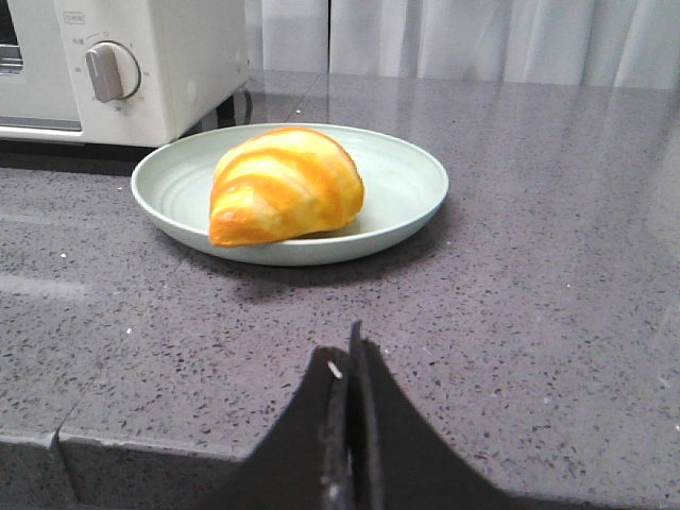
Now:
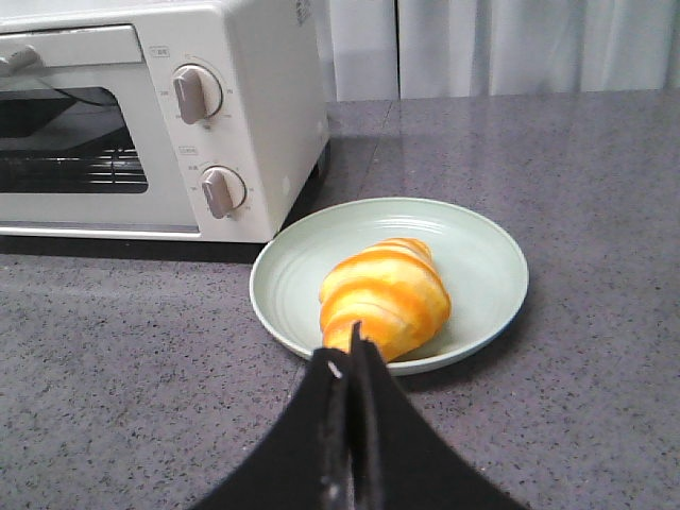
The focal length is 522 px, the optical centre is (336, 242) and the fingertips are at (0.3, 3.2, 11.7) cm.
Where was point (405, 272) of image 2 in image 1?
[315, 144]
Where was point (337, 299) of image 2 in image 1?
[233, 166]
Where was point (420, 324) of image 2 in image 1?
[327, 202]
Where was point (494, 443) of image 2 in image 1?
[403, 330]
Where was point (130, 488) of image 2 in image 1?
out of view
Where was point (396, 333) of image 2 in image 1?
[299, 202]
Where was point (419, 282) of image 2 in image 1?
[330, 155]
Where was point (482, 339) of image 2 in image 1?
[396, 225]
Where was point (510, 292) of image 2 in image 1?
[428, 203]
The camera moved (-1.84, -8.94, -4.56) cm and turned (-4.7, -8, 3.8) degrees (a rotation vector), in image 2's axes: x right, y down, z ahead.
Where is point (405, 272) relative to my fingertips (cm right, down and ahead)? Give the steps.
In image 1: (315, 144)
Lens distortion: small
Corrected for the turn = (315, 144) rotated by (4.7, 8, -3.8) degrees = (380, 98)
Disparity in y = 98 − 272 = -174 px
Pixels from centre = 98 − 242 = -144 px
Depth = (focal length × move down − pixels from centre × move ahead) / disparity = (522 × (-8.94) − (-144) × (-4.56)) / (-174) = (-4666.68 − 656.64) / (-174) = -5323.32 / (-174) = 30.6 cm
Right of the camera = (x − centre x) × depth / focal length = (405 − 336) × 30.6 / 522 = 4.0 cm
Down from the camera = (y − centre y) × depth / focal length = (272 − 242) × 30.6 / 522 = 1.8 cm
Offset = (right, down, depth) − fingertips = (4.0, 1.8, 30.6) − (0.3, 3.2, 11.7) = (3.7, -1.4, 18.9) cm
Between the fingers? no
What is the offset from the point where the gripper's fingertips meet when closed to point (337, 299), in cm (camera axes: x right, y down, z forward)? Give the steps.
In image 1: (233, 166)
Lens distortion: small
Corrected for the turn = (233, 166) rotated by (4.7, 8, -3.8) degrees = (300, 128)
Disparity in y = 128 − 299 = -171 px
Pixels from centre = 128 − 242 = -114 px
Depth = (focal length × move down − pixels from centre × move ahead) / disparity = (522 × (-8.94) − (-114) × (-4.56)) / (-171) = (-4666.68 − 519.84) / (-171) = -5186.52 / (-171) = 30.3 cm
Right of the camera = (x − centre x) × depth / focal length = (337 − 336) × 30.3 / 522 = 0.1 cm
Down from the camera = (y − centre y) × depth / focal length = (299 − 242) × 30.3 / 522 = 3.3 cm
Offset = (right, down, depth) − fingertips = (0.1, 3.3, 30.3) − (0.3, 3.2, 11.7) = (-0.2, 0.1, 18.6) cm
Between the fingers? no
